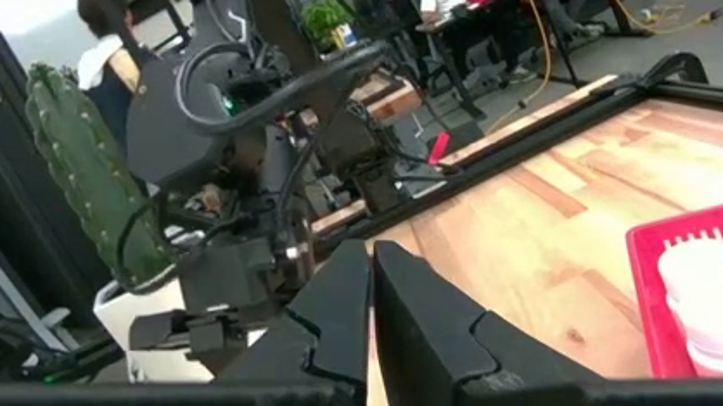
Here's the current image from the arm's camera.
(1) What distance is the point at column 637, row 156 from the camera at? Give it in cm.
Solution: From the look of it, the point at column 637, row 156 is 61.0 cm from the camera.
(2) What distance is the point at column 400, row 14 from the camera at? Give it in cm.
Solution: From the look of it, the point at column 400, row 14 is 441.1 cm from the camera.
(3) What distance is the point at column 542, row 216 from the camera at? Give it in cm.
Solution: From the look of it, the point at column 542, row 216 is 59.1 cm from the camera.
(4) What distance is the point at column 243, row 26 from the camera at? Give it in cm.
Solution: From the look of it, the point at column 243, row 26 is 40.5 cm from the camera.
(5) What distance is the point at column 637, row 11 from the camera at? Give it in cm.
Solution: From the look of it, the point at column 637, row 11 is 468.0 cm from the camera.
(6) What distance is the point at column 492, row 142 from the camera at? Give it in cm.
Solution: From the look of it, the point at column 492, row 142 is 82.7 cm from the camera.
